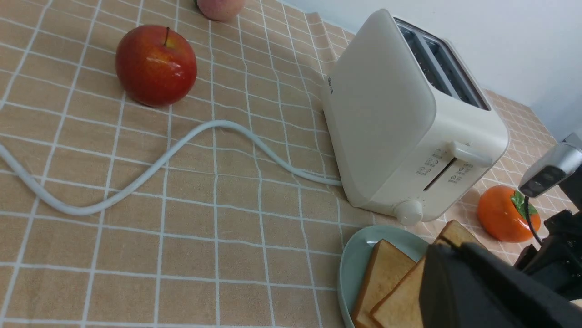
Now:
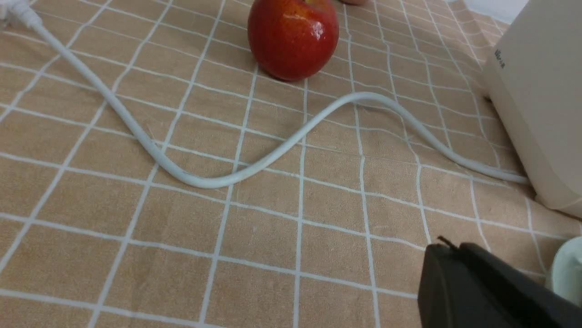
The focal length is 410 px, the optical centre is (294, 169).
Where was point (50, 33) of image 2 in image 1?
out of view
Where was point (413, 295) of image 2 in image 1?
[246, 281]
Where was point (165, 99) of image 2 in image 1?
[40, 134]
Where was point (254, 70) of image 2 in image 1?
[122, 97]
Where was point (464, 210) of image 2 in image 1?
[292, 212]
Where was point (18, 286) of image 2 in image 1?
out of view
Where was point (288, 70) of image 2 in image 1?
[153, 101]
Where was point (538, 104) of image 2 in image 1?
[351, 127]
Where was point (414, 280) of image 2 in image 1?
[247, 270]
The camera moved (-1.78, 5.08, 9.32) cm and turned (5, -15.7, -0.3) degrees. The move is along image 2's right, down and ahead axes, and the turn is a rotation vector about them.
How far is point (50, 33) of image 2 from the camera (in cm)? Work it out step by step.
Same point in image 1: out of view, so can't triangulate
Depth ≈ 28.3 cm
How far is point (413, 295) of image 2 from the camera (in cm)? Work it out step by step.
Same point in image 1: (246, 281)
Lens distortion: small
With the camera's turn undone = (246, 281) rotated by (-5, 15.7, 0.3) degrees = (359, 321)
Disparity in x = 359 - 413 = -54 px
Pixels from centre = 359 - 294 = 65 px
Depth = (focal length * move right - pixels from centre * move ahead) / disparity = (410 * (-1.78) - 65 * 9.32) / (-54) = (-729.8 - 605.8) / (-54) = -1335.6 / (-54) = 24.7 cm
